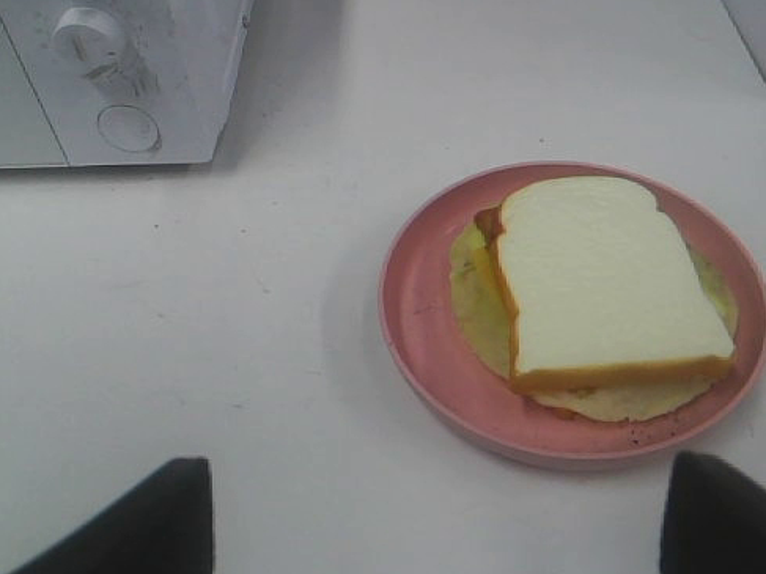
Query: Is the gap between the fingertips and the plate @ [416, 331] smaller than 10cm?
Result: No.
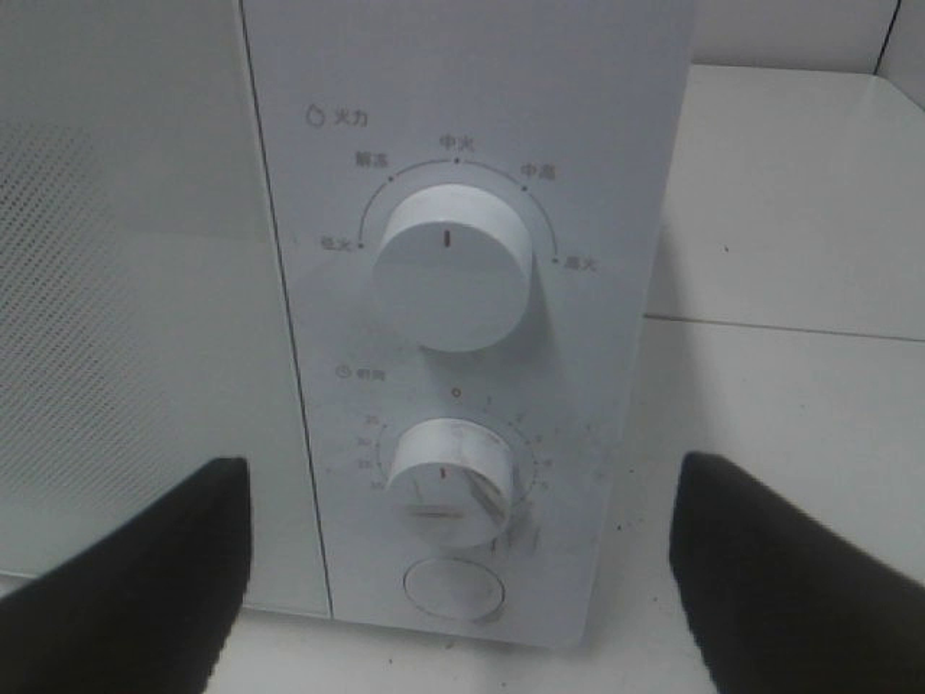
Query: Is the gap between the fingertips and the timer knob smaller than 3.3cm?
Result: No.
